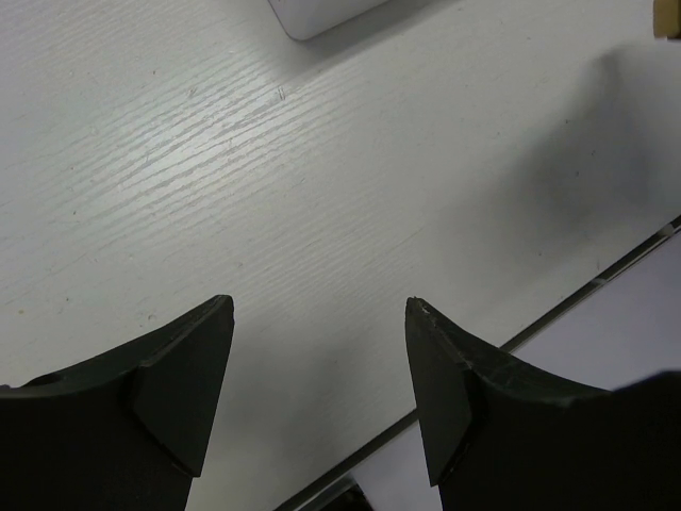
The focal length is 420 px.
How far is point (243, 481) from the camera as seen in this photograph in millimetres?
239

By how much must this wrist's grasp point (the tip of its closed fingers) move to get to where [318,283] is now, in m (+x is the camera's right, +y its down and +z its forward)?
(-0.003, -0.003, 0.094)

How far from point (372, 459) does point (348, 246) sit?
13.1cm

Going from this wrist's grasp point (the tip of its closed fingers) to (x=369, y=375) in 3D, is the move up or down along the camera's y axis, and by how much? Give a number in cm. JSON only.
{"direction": "down", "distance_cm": 5.3}

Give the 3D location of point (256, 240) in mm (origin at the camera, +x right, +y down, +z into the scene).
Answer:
(-42, -11, 235)

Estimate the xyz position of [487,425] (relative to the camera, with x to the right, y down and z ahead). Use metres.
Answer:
(0.026, 0.028, 0.069)

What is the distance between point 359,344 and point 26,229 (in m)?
0.189

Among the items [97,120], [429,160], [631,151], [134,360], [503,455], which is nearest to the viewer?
[503,455]

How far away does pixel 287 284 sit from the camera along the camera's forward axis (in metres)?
0.239

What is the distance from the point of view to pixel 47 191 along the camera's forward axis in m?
0.212

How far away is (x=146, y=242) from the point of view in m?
0.223

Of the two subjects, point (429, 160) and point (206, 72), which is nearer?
point (206, 72)

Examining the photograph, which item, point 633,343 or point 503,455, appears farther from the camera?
point 633,343

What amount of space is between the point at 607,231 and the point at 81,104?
13.03 inches

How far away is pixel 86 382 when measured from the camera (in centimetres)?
7.2

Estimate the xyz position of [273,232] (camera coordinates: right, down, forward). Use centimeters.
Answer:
(-3.3, -1.5, 23.6)

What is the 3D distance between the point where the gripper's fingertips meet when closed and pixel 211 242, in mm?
104

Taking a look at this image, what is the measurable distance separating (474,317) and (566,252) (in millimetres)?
79

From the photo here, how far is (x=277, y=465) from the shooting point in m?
0.242

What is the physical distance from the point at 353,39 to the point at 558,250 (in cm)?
18.7

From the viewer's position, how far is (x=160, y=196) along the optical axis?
0.223 metres

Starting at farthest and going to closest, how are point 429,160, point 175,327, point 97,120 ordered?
point 429,160
point 97,120
point 175,327

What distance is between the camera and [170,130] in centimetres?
22.3

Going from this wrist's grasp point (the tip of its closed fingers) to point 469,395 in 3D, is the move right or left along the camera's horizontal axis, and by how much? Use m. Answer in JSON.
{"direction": "right", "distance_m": 0.031}

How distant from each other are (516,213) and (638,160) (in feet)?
0.339

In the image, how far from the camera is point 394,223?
25.1 cm

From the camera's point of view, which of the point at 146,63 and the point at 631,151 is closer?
the point at 146,63
